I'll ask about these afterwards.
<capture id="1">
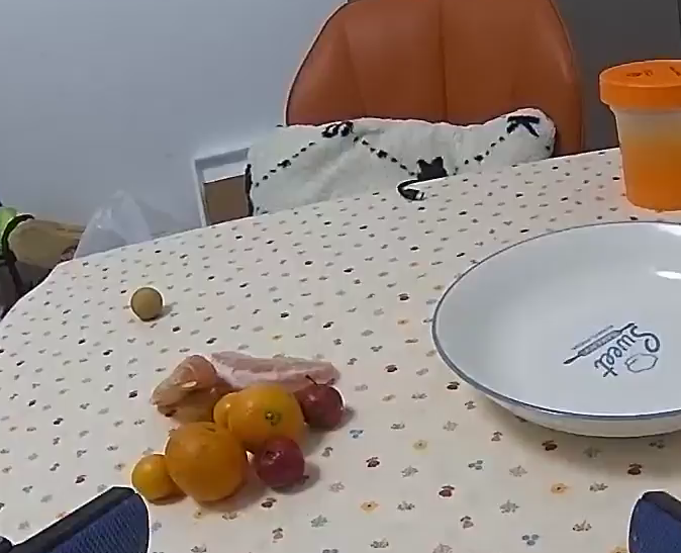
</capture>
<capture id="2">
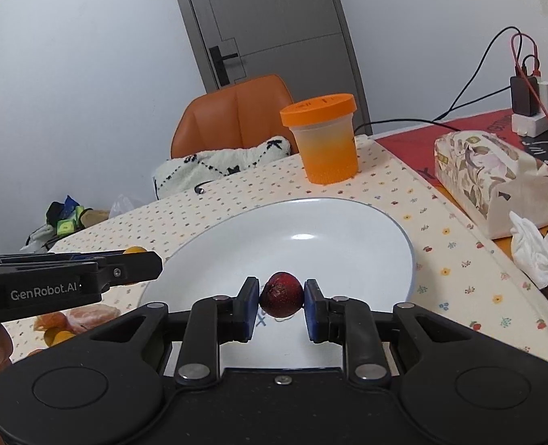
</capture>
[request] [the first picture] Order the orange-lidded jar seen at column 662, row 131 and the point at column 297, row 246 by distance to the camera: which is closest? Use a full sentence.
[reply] Looking at the orange-lidded jar seen at column 662, row 131 and the point at column 297, row 246, the camera sits closer to the orange-lidded jar seen at column 662, row 131.
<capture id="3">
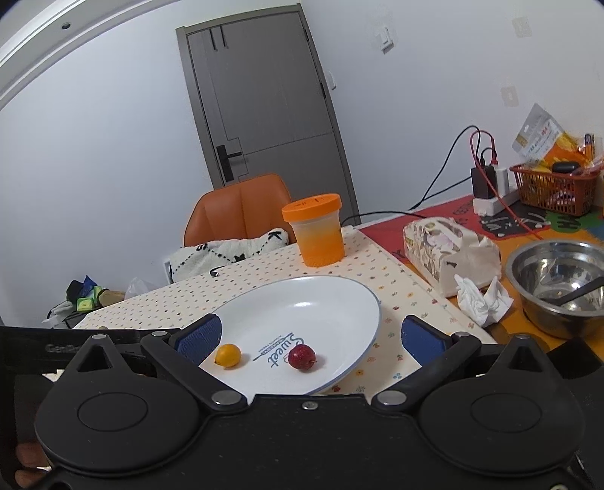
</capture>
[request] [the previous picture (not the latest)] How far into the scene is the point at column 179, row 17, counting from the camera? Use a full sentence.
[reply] The distance between the lens and the point at column 179, row 17 is 135.2 centimeters.
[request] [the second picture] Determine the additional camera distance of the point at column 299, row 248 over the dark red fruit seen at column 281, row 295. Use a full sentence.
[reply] The distance from the camera to the point at column 299, row 248 minus the distance to the dark red fruit seen at column 281, row 295 comes out to 14.1 centimeters.
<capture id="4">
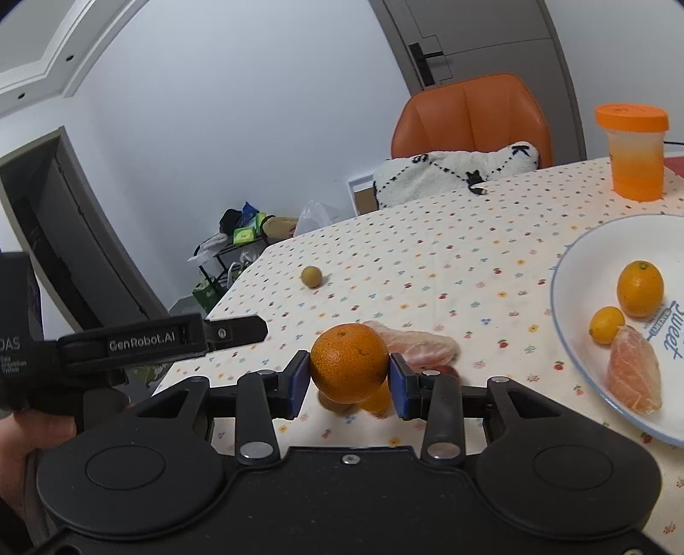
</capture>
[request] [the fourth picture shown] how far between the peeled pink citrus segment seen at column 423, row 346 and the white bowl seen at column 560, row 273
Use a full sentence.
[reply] The distance of the peeled pink citrus segment seen at column 423, row 346 from the white bowl seen at column 560, row 273 is about 10.8 centimeters.
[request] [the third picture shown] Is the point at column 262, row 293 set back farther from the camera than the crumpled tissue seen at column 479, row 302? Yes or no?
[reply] Yes
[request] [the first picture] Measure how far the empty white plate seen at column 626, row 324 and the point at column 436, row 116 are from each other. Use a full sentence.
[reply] Measured in 3D, the distance from the empty white plate seen at column 626, row 324 to the point at column 436, row 116 is 80.2 centimeters.
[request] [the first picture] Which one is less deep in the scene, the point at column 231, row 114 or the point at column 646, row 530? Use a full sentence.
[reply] For the point at column 231, row 114 versus the point at column 646, row 530, closer to the camera is the point at column 646, row 530.
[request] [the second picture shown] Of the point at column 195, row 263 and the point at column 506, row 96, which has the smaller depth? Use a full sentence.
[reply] Between the point at column 195, row 263 and the point at column 506, row 96, the one more in the foreground is the point at column 195, row 263.
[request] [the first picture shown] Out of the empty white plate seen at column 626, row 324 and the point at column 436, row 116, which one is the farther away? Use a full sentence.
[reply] Between the empty white plate seen at column 626, row 324 and the point at column 436, row 116, the object deeper in the scene is the point at column 436, row 116.
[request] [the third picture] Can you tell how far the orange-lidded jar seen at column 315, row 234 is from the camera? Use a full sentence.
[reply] The orange-lidded jar seen at column 315, row 234 is at a depth of 46.1 centimeters.
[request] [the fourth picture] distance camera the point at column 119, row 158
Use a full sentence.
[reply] The camera sees the point at column 119, row 158 at a depth of 186.4 centimeters.
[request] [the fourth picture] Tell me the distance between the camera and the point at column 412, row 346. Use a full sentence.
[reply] Looking through the camera, the point at column 412, row 346 is about 21.6 centimeters away.
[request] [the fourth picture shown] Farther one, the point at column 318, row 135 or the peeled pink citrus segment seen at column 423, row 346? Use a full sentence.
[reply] Checking the point at column 318, row 135 against the peeled pink citrus segment seen at column 423, row 346, the farther from the camera turns out to be the point at column 318, row 135.
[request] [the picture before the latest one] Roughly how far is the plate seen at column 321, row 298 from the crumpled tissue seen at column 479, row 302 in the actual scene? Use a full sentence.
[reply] The vector from the plate seen at column 321, row 298 to the crumpled tissue seen at column 479, row 302 has a length of 18.0 centimeters.
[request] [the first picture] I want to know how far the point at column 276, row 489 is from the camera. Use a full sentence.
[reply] The point at column 276, row 489 appears at a camera distance of 37.3 centimeters.
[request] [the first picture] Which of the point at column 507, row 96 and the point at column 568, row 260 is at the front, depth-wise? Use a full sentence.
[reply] Looking at the point at column 507, row 96 and the point at column 568, row 260, what sits nearer the lens is the point at column 568, row 260.
